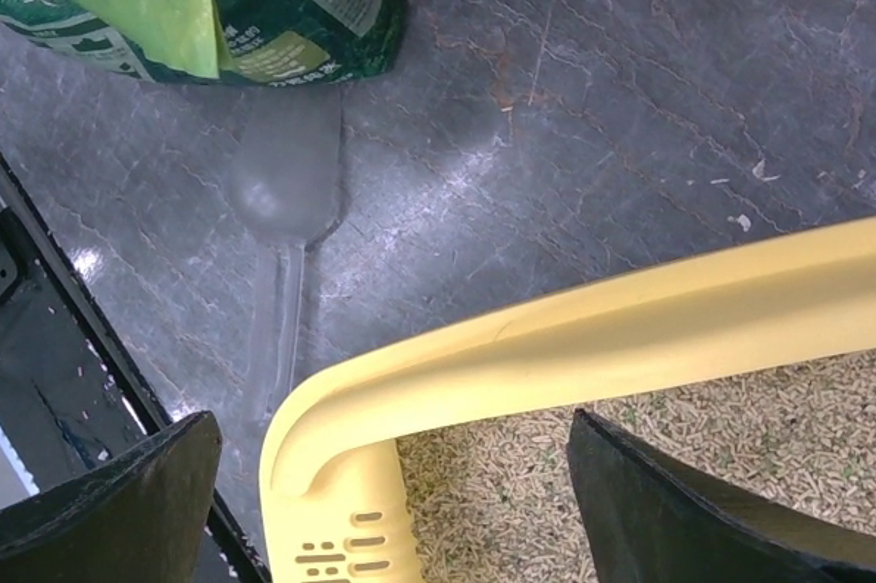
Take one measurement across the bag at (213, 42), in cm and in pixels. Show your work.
Actual span ≈ 19.3 cm
Edge pixels: (34, 42), (400, 42)
Apparent span = 400 - 34 = 366 px
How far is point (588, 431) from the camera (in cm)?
13.5
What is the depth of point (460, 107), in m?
0.346
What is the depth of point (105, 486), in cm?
9.8
